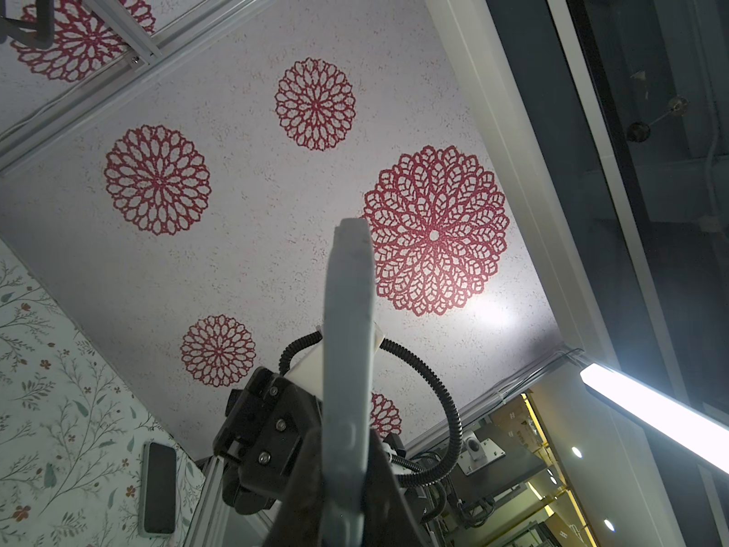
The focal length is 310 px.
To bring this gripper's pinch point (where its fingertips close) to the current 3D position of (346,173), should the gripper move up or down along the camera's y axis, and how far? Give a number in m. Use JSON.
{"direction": "up", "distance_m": 0.261}

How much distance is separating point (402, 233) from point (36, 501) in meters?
0.745

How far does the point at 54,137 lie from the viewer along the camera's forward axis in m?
0.544

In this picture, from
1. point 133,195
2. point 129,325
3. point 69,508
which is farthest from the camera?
point 129,325

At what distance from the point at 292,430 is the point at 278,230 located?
20.81 inches

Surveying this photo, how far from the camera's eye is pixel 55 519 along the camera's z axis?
38.7cm

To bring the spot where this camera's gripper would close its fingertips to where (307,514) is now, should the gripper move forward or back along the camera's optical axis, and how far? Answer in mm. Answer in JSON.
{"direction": "back", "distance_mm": 32}

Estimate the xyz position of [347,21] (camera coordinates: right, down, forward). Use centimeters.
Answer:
(-3.8, -48.7, 62.8)

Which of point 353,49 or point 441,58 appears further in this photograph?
point 441,58

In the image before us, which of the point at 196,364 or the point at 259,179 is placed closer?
the point at 259,179

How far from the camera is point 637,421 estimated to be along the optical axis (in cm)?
63.7

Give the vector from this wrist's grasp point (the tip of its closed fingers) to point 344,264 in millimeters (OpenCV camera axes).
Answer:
(4, -52, -28)

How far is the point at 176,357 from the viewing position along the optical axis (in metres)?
0.689

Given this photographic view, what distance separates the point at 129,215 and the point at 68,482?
452 mm

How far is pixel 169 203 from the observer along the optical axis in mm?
624

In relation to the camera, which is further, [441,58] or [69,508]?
[441,58]

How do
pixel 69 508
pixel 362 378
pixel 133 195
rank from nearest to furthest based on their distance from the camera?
pixel 362 378
pixel 69 508
pixel 133 195

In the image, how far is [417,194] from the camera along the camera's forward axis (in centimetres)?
73.1

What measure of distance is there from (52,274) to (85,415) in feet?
1.016

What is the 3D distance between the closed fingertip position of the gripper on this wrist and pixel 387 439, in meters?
0.429

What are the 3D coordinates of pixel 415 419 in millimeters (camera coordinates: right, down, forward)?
(134, 375, 859)

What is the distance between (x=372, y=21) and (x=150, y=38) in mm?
428

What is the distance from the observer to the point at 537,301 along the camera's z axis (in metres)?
0.861

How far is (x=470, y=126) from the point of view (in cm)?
72.6

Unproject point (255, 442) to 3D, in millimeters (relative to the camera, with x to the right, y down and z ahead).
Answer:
(-77, 110, 209)

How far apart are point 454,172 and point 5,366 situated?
0.890 meters

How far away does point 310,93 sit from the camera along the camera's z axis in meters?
0.640
